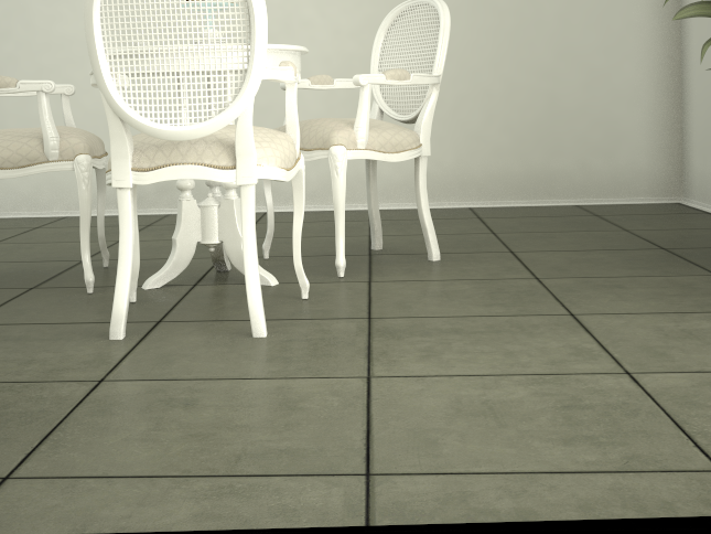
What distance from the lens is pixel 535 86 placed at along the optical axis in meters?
5.67

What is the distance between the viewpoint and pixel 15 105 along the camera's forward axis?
5.73 meters

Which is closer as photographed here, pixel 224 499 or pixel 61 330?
pixel 224 499

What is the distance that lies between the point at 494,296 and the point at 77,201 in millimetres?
3442

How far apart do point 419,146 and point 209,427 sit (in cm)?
202

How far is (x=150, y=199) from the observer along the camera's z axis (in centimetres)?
581

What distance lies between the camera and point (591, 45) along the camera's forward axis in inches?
221

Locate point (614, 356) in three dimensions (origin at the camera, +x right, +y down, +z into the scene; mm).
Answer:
(620, 211, 2398)

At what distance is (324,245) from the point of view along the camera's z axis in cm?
436

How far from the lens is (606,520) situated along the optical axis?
1744 millimetres

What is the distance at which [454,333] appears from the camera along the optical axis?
2.67m

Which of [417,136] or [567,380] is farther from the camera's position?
[417,136]

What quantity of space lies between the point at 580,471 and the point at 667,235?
2.95 meters

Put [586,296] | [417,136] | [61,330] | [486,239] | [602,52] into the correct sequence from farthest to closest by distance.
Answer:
[602,52], [486,239], [417,136], [586,296], [61,330]

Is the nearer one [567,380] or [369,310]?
[567,380]

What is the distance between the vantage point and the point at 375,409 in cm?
203

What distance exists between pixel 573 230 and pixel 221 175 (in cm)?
248

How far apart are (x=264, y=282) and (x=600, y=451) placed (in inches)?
72.0

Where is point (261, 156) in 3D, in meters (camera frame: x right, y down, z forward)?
(-0.26, -0.30, 2.67)

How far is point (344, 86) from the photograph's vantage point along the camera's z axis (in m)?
4.07

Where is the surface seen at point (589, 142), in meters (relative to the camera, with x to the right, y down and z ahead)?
(1.37, -0.73, 5.72)

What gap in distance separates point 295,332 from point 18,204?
3679mm

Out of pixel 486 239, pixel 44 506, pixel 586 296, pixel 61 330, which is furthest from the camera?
pixel 486 239
